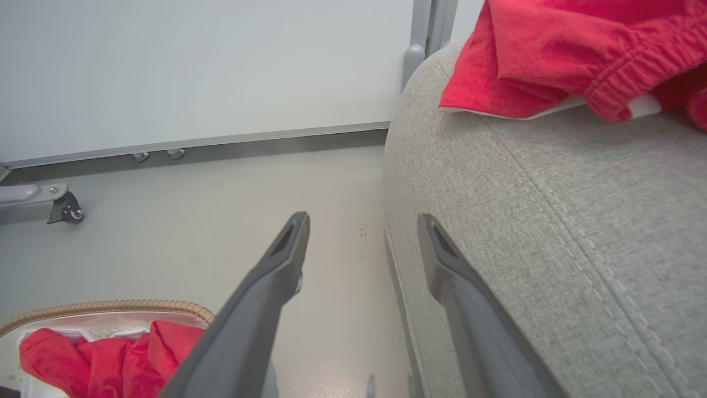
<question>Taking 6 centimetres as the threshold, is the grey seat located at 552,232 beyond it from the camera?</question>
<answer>Yes</answer>
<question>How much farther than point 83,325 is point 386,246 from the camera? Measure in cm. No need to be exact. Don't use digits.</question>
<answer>Nineteen centimetres</answer>
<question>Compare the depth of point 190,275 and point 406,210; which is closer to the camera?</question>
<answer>Point 406,210</answer>
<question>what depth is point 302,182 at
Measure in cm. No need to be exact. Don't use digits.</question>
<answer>Sixty-one centimetres</answer>
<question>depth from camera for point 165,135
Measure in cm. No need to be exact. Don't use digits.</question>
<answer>Fifty-eight centimetres</answer>
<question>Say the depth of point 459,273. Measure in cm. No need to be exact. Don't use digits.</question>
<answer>Eight centimetres</answer>
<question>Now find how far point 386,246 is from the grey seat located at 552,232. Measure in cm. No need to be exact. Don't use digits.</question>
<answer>Thirty-seven centimetres</answer>
